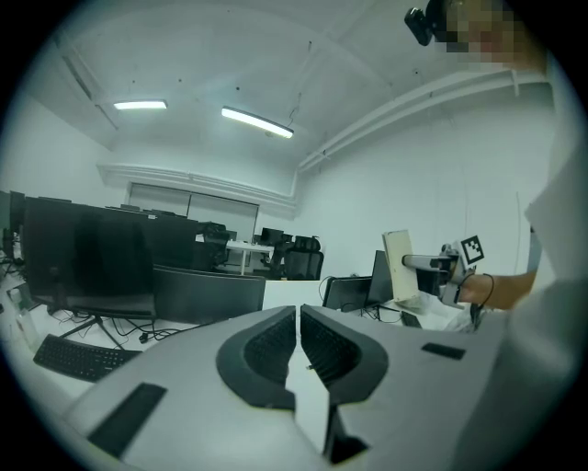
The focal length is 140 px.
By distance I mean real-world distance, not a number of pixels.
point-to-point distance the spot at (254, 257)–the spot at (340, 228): 8 feet
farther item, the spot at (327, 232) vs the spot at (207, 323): The spot at (327, 232)
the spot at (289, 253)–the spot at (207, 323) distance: 4 feet
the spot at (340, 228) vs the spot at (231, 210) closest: The spot at (340, 228)
